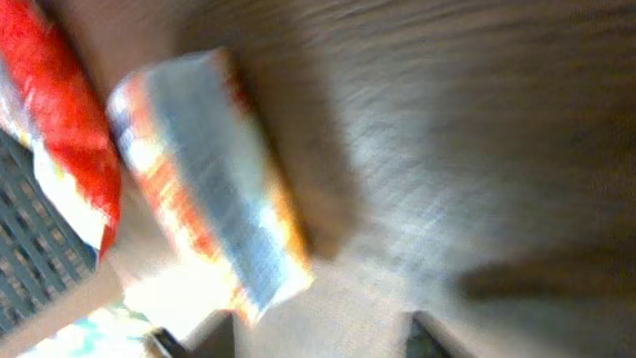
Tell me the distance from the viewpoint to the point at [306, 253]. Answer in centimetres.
about 14.0 cm
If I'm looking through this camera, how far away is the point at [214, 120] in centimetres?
about 11.4 cm
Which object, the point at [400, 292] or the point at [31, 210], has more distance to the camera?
the point at [31, 210]
